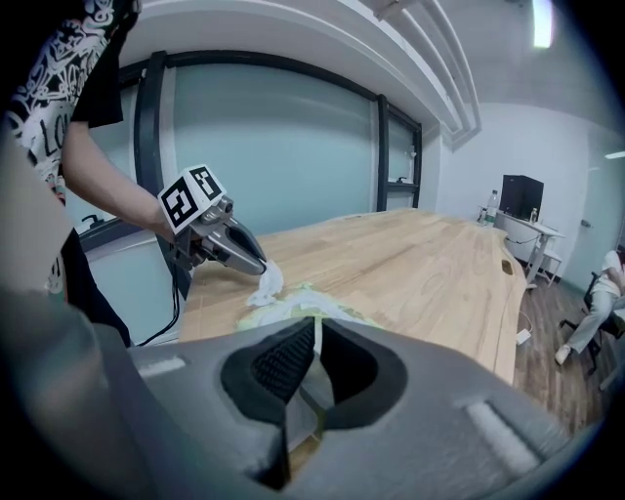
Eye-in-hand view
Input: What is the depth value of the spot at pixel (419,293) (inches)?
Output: 8.9in
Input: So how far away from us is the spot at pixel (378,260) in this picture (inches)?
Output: 13.6in
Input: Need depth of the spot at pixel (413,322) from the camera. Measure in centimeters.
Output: 17.3cm
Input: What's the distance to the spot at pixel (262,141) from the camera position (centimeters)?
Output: 74.3cm
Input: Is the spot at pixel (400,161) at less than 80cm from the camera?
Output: Nope
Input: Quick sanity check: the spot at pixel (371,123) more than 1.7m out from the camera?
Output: Nope
